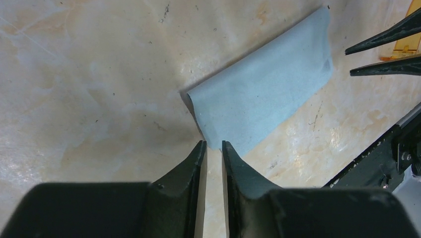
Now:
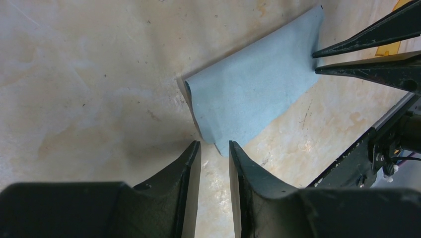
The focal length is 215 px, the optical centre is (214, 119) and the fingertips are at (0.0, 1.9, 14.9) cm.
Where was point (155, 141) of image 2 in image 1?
[162, 149]
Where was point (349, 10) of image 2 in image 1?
[360, 6]
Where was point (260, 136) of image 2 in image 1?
[267, 140]
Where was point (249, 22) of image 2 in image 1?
[249, 31]
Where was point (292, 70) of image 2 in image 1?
[297, 74]
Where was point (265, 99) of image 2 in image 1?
[270, 105]
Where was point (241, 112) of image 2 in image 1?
[245, 119]
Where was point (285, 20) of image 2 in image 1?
[288, 24]
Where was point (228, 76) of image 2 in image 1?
[229, 85]
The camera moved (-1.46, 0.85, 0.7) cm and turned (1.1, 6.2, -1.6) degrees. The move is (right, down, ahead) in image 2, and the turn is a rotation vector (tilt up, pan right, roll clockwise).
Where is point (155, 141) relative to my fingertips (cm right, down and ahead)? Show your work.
Match in image 1: (162, 149)
Lens distortion: small
With the camera's turn undone = (162, 149) rotated by (-1.1, -6.2, 1.6) degrees = (136, 152)
Parallax in x = 136 - 155 = -19 px
Pixels from centre = 136 - 214 = -78 px
Depth = (focal length × move right - pixels from centre × move ahead) / parallax = (215 × (-1.46) - (-78) × 0.7) / (-19) = (-313.9 - (-54.6)) / (-19) = -259.3 / (-19) = 13.6 cm
Right of the camera = (x - centre x) × depth / focal length = (155 - 214) × 13.6 / 215 = -3.7 cm
Down from the camera = (y - centre y) × depth / focal length = (141 - 119) × 13.6 / 215 = 1.4 cm
Offset = (right, down, depth) - fingertips = (-3.7, 1.4, 13.6) - (0.0, 1.9, 14.9) = (-3.7, -0.5, -1.3) cm
Would the fingertips close on that exact spot? maybe
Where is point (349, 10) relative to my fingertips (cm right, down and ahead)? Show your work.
Match in image 1: (360, 6)
Lens distortion: small
With the camera's turn undone = (360, 6) rotated by (-1.1, -6.2, 1.6) degrees = (330, 22)
Parallax in x = 330 - 349 = -19 px
Pixels from centre = 330 - 214 = 116 px
Depth = (focal length × move right - pixels from centre × move ahead) / parallax = (215 × (-1.46) - 116 × 0.7) / (-19) = (-313.9 - 81.2) / (-19) = -395.1 / (-19) = 20.8 cm
Right of the camera ≈ 13.3 cm
Down from the camera ≈ -10.7 cm
Offset = (right, down, depth) - fingertips = (13.3, -10.7, 20.8) - (0.0, 1.9, 14.9) = (13.3, -12.6, 5.9) cm
Would the fingertips close on that exact spot? no
